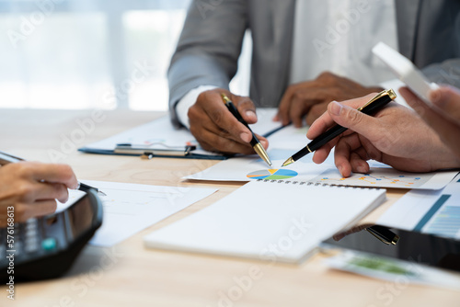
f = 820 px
**Question:** Give me the range from the camera to the document with graph at <320, 172>.
**Answer:** 88.1 centimetres

**Question:** Longest side of the black and gold pen at <339, 129> — how long?
**Answer:** 13.8 centimetres

**Question:** Along the viewing direction, how far away is the black and gold pen at <339, 129>?
**Answer:** 86.1 centimetres

